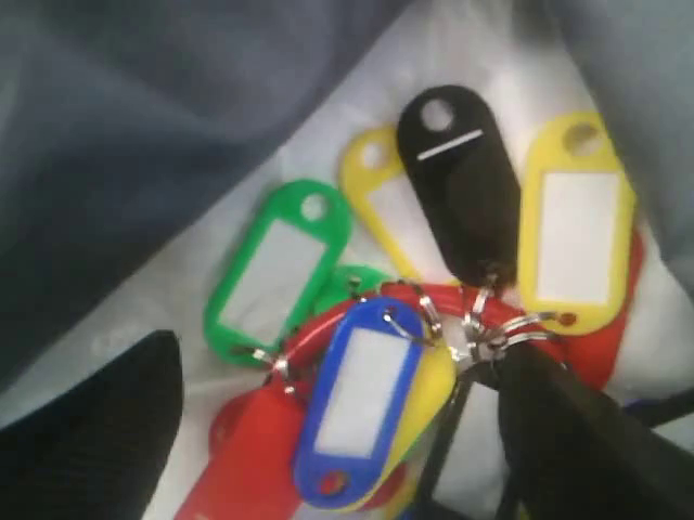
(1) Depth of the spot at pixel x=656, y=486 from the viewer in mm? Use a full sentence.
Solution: The spot at pixel x=656, y=486 lies at roughly 68 mm from the camera.
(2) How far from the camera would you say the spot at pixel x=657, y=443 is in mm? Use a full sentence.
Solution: Relative to the camera, the spot at pixel x=657, y=443 sits at a depth of 80 mm.
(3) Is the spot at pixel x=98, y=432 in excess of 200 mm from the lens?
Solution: No
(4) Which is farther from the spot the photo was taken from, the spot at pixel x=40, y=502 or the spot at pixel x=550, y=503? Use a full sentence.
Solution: Of the two, the spot at pixel x=40, y=502 and the spot at pixel x=550, y=503, the farther is the spot at pixel x=550, y=503.
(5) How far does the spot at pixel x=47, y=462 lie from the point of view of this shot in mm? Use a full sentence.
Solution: The spot at pixel x=47, y=462 lies at roughly 69 mm from the camera.
